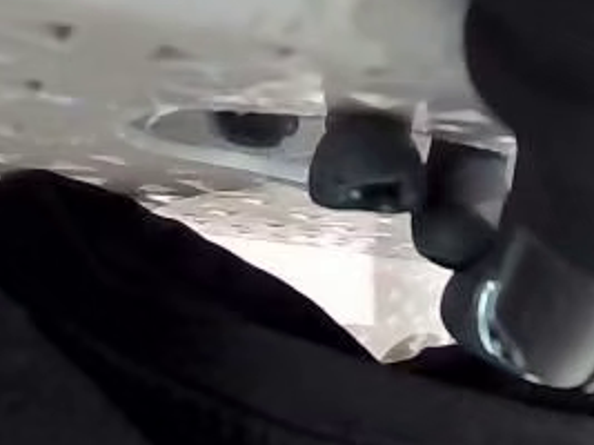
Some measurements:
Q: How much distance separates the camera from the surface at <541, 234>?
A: 85mm.
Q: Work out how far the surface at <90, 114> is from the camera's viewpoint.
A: It's roughly 103mm from the lens.
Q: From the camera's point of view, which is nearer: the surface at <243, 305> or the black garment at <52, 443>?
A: The nearer one is the black garment at <52, 443>.
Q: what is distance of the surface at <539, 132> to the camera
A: Approximately 71mm.
